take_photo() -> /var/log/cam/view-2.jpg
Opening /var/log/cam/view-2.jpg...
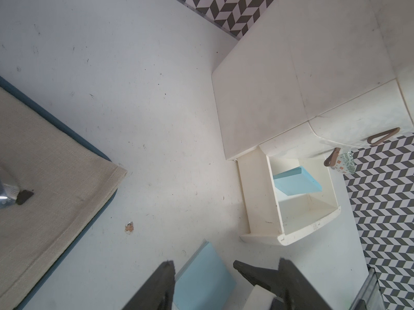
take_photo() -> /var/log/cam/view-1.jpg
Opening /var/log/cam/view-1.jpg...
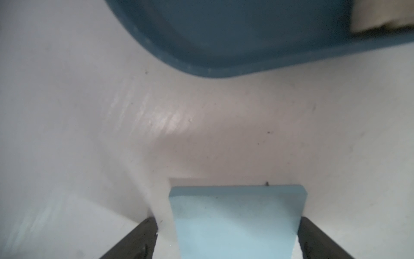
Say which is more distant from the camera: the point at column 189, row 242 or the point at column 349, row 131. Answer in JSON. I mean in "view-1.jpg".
{"answer": "point at column 189, row 242"}
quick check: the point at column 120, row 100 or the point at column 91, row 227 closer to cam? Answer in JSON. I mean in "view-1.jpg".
{"answer": "point at column 120, row 100"}
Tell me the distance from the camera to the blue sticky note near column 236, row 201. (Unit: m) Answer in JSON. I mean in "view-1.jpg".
{"answer_m": 0.086}
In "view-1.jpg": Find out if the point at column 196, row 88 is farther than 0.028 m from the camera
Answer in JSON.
{"answer": true}
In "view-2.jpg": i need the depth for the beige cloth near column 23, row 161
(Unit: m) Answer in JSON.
{"answer_m": 0.170}
